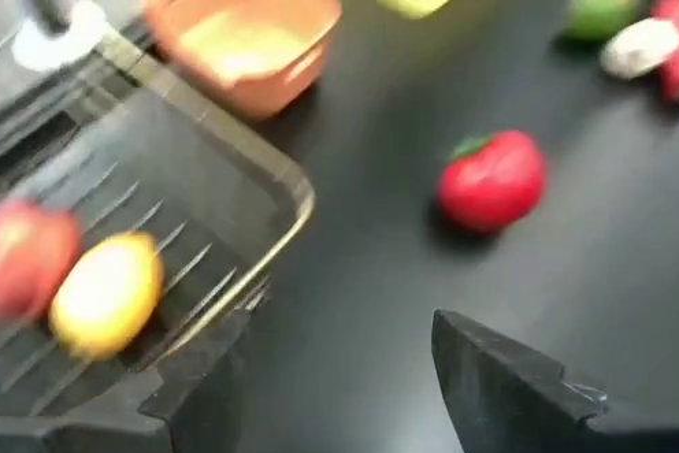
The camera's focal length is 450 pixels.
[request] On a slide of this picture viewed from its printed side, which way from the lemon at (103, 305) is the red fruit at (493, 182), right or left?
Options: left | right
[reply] right
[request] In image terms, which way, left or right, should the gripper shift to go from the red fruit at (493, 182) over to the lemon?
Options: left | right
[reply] left
